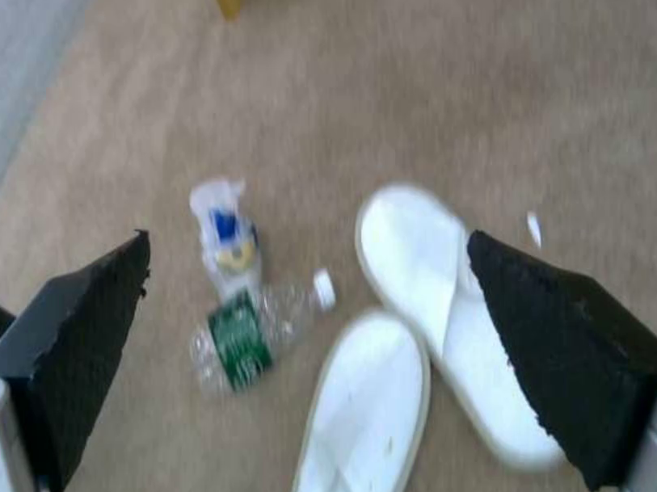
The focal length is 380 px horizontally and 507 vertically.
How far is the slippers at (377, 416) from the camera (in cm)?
35.3
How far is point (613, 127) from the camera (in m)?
0.399
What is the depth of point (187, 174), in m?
0.628
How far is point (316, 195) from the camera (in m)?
0.512
